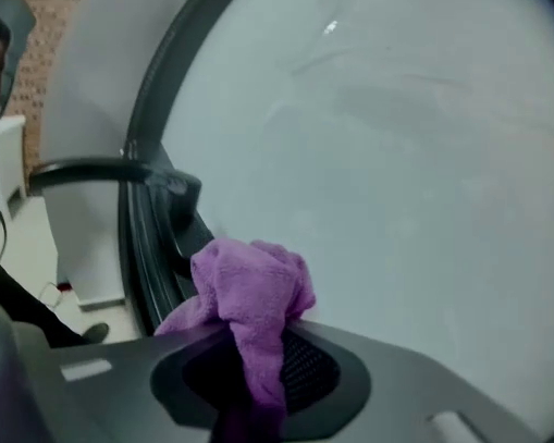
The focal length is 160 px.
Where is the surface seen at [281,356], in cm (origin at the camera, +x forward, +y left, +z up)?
(7.7, -0.4, -7.8)

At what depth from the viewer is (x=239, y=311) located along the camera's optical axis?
0.254ft

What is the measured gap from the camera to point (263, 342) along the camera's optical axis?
0.249 feet

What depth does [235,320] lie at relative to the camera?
0.252 ft

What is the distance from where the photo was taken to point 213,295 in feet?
0.278

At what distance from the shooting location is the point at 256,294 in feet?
0.270

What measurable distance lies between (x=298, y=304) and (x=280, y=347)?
28 millimetres

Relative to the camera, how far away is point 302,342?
70 millimetres

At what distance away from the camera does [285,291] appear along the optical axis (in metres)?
0.088

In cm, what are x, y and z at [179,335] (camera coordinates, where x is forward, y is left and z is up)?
(5.9, 4.6, -5.4)

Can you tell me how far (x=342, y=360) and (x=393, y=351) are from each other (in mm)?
23

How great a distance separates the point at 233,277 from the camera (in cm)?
8.4

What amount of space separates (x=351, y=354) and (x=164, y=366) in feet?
0.231

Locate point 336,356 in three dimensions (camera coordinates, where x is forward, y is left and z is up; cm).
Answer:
(5.2, -2.5, -5.3)

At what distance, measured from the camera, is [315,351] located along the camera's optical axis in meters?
0.061
